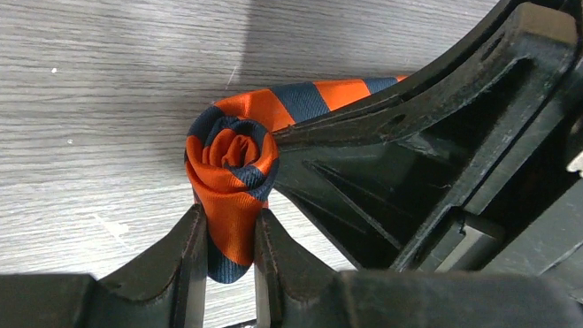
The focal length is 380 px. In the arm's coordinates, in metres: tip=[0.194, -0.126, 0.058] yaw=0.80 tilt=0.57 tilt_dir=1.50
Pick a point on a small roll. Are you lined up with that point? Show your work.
Small roll: pixel (232, 150)
Where the gripper would land: (186, 158)
Gap right in the picture ≈ 0.001 m
Gap up in the picture ≈ 0.028 m
Picture right, in the arm's axes = (cos(yaw), sin(yaw)) = (cos(0.80), sin(0.80)) = (0.697, 0.717)
Picture up, in the arm's axes = (-sin(yaw), cos(yaw)) = (-0.717, 0.697)
Move = gap right × picture right + gap up × picture up = 0.001 × (0.697, 0.717) + 0.028 × (-0.717, 0.697) = (-0.019, 0.020) m
New position = tip + move = (0.194, -0.126) + (-0.019, 0.020) = (0.175, -0.106) m
Distance to move = √((-0.019)² + 0.020²) = 0.028 m
Lined up (within 0.02 m)? 0.028 ≥ 0.02, so no
